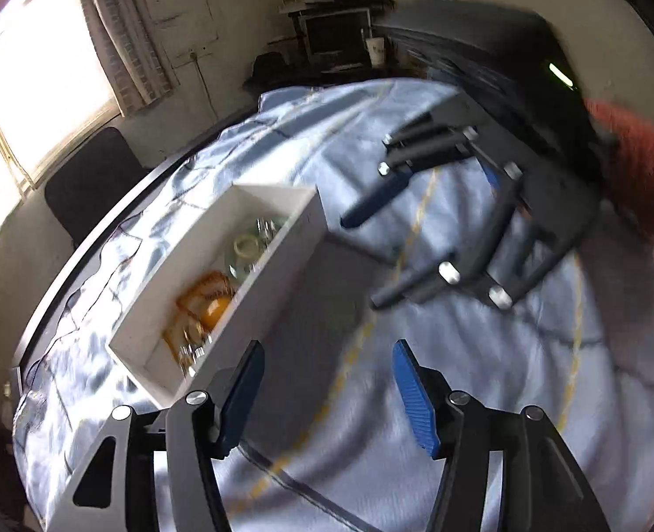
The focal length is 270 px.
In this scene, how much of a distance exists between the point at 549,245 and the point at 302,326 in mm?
156

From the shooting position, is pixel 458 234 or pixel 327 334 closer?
pixel 327 334

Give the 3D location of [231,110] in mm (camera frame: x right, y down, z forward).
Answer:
(-527, -869, 1255)

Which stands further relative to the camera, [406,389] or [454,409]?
[406,389]

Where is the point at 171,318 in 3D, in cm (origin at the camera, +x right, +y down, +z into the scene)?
(-13.3, 4.3, 19.9)

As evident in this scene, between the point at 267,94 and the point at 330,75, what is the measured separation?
688 mm

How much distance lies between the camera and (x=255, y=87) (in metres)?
1.25

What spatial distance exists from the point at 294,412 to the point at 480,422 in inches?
4.57

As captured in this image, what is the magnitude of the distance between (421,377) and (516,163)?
0.368 feet

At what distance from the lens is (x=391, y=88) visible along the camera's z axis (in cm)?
40.5

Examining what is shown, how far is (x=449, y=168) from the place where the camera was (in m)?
0.25

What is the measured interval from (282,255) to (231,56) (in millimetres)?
1534

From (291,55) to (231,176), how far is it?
151.3 centimetres

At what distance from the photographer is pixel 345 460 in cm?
12.2

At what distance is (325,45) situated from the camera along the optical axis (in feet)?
4.00

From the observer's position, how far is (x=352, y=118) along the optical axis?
1.163 ft

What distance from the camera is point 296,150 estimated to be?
0.33 meters

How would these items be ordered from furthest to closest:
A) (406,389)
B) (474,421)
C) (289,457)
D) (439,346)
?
1. (439,346)
2. (289,457)
3. (406,389)
4. (474,421)

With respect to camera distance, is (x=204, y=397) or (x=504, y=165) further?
(x=504, y=165)

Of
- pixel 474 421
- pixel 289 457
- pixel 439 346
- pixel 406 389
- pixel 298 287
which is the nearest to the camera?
pixel 474 421

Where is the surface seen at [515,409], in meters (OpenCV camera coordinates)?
(0.114, 0.085, 0.116)

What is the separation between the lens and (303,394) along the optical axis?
151mm

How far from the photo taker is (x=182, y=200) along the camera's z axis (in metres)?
0.34
